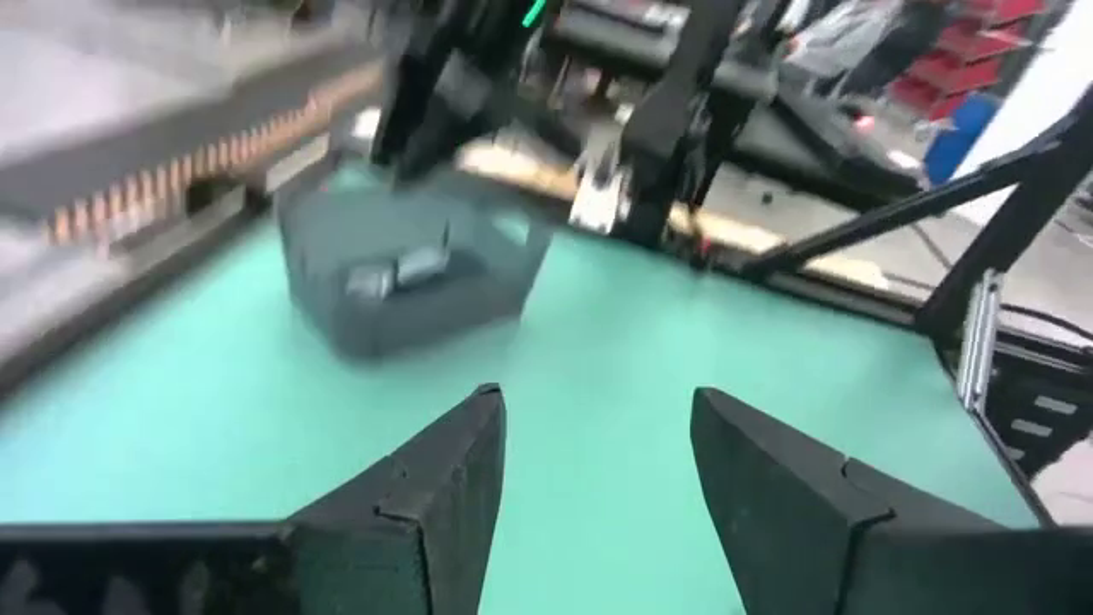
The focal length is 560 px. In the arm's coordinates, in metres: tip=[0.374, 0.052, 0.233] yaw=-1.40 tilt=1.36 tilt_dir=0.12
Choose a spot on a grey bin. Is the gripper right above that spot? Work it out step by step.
Grey bin: pixel (415, 258)
Spot straight below the gripper: below the picture
Error right in the picture ≈ -0.097 m
Error up in the picture ≈ 0.378 m
Picture right, in the arm's axes = (cos(yaw), sin(yaw)) = (cos(-1.40), sin(-1.40)) = (0.170, -0.985)
Picture up, in the arm's axes = (-sin(yaw), cos(yaw)) = (0.985, 0.170)
Move = error right × picture right + error up × picture up = -0.097 × (0.170, -0.985) + 0.378 × (0.985, 0.170) = (0.356, 0.160) m
Target = tip + move = (0.374, 0.052) + (0.356, 0.160) = (0.730, 0.212) m
Distance to move = √(0.356² + 0.160²) = 0.390 m
Lined up (within 0.02 m)? 0.390 ≥ 0.02, so no
